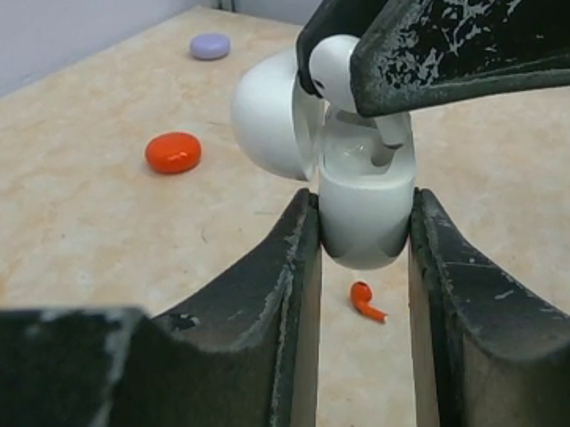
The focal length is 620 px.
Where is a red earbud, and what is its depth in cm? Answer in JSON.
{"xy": [365, 299], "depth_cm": 40.9}
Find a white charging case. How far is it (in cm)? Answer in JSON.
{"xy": [368, 201], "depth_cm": 12.0}
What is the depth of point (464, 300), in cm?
8.4
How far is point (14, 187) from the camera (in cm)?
52.1
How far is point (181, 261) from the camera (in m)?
0.447
